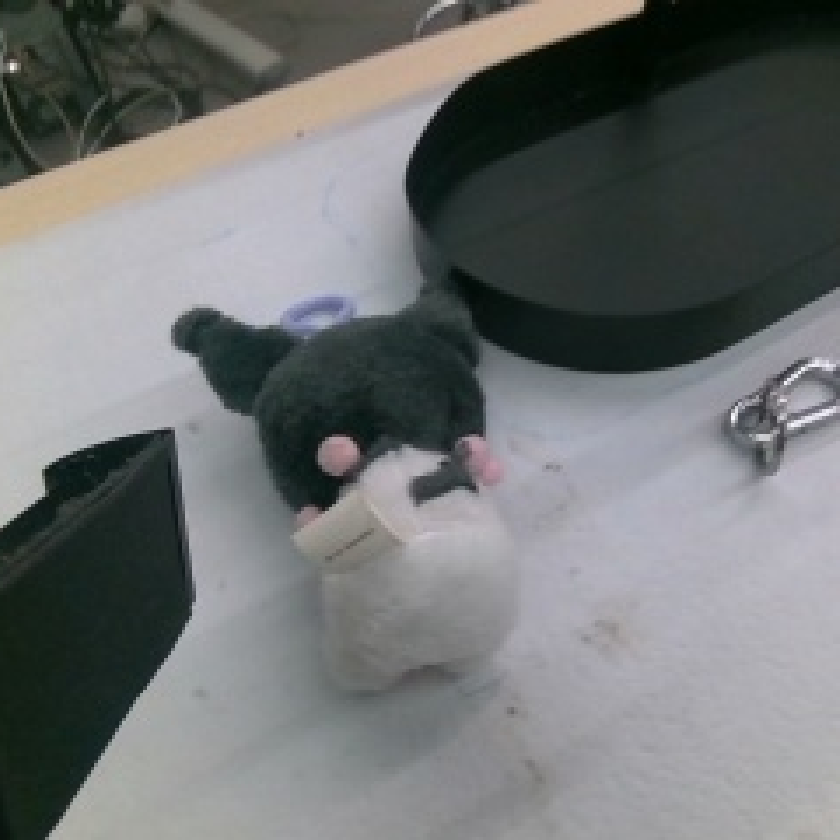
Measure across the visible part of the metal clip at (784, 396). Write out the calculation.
Actual size ≈ 2.2 cm
Opposite edges: (770, 378), (812, 430)
Size in the image = √((812 − 770)² + (430 − 378)²) = 67 px
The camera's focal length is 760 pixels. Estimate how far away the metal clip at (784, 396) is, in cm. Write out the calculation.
Distance from the camera = focal length × actual size ÷ size in the image = 760 × 2.2 ÷ 67 = 25.0 cm
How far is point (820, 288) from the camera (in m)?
0.272
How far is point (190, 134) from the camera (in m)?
0.389
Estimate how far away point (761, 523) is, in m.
0.229
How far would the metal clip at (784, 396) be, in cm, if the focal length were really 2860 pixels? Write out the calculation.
Distance from the camera = focal length × actual size ÷ size in the image = 2860 × 2.2 ÷ 67 = 93.9 cm
